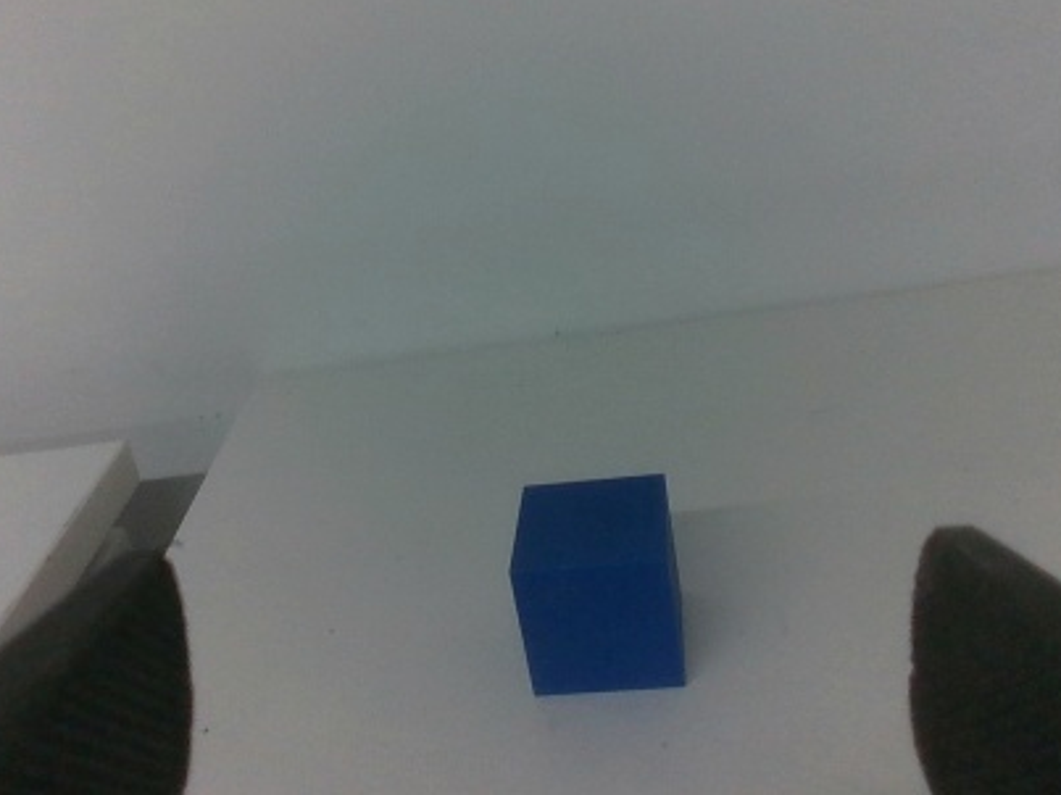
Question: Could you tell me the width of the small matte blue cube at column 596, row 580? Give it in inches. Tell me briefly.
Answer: Looks like 2.0 in.

